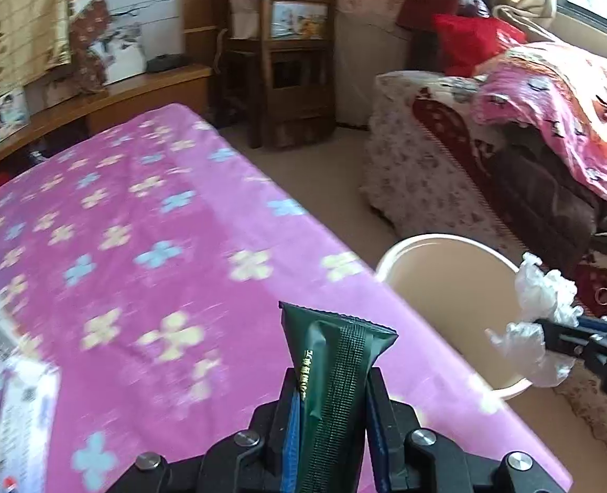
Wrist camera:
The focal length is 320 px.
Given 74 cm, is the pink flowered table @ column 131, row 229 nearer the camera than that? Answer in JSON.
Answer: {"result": true}
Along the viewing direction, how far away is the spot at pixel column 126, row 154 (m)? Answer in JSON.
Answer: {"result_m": 0.466}
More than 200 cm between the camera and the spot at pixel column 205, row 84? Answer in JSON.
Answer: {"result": false}
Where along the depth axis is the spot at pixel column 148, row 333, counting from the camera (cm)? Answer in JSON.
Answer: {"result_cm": 22.7}
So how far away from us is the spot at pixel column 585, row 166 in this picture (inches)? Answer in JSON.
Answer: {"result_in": 18.3}
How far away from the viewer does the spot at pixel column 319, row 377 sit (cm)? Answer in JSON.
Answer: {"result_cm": 9.6}
